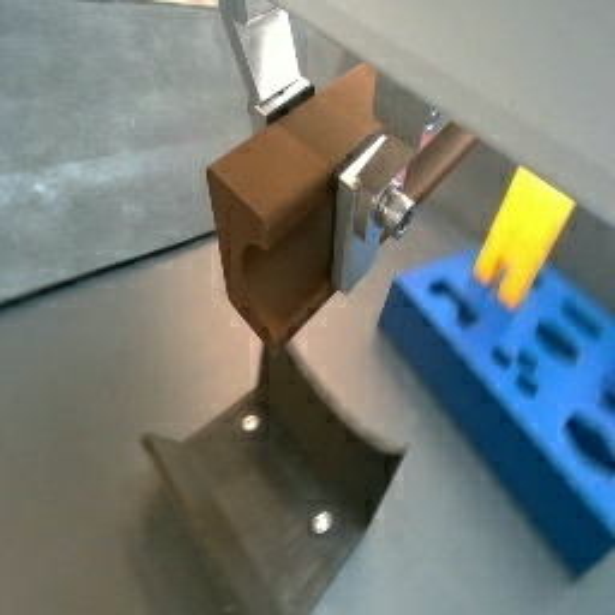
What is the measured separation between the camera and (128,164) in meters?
0.381

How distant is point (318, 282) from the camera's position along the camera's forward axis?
0.461 feet

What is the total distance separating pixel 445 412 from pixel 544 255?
0.504 feet

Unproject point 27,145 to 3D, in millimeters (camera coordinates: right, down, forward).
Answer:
(-242, -108, 330)

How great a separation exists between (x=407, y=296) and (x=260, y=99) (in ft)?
0.884

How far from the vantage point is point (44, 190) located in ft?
1.094

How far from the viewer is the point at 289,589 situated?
8.94 inches

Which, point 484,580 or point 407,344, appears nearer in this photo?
point 484,580

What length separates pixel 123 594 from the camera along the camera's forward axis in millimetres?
213

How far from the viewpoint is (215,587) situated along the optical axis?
0.225 meters

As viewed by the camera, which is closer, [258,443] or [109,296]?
[258,443]

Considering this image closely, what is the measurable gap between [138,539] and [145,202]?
0.253 metres

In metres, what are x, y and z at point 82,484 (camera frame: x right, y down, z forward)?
(-0.143, 0.087, 0.243)

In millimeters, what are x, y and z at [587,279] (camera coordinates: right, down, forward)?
(379, -27, 490)

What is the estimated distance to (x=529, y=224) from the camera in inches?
14.44

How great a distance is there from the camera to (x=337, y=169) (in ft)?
0.382

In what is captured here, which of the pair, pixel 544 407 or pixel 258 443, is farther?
pixel 544 407

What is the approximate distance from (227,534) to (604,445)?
0.303 meters

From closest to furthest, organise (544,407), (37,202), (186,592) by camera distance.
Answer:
1. (186,592)
2. (544,407)
3. (37,202)

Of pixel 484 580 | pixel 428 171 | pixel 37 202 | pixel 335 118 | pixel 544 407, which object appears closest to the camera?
pixel 335 118

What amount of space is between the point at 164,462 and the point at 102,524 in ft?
0.174

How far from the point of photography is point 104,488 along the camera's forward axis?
244mm

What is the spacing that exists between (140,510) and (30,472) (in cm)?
7.4
